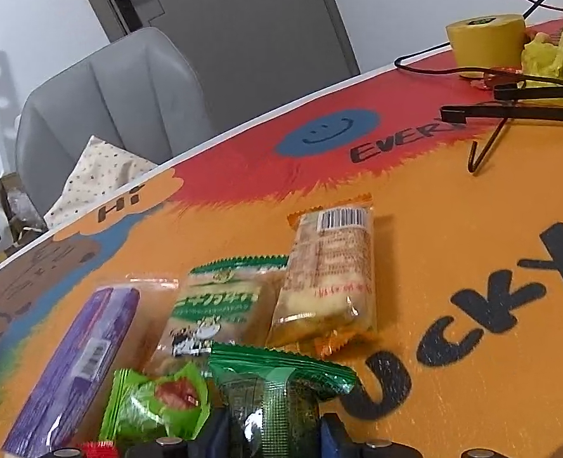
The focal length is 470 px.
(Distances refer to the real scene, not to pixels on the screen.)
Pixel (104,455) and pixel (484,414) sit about 5.8 inches from each other.
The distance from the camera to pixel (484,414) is 5.8 inches.
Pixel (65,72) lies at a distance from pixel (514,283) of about 44.2 inches.
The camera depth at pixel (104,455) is 6.6 inches.
